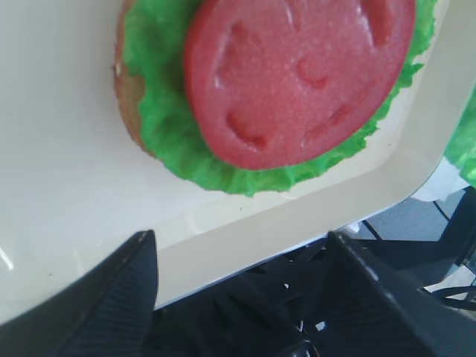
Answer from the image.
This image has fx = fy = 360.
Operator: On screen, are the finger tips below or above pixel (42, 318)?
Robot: above
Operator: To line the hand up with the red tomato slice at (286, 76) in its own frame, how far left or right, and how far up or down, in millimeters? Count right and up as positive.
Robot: 13, 55
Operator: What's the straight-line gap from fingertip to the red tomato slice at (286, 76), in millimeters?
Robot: 56
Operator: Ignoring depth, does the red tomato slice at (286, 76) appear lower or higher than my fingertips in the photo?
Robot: higher
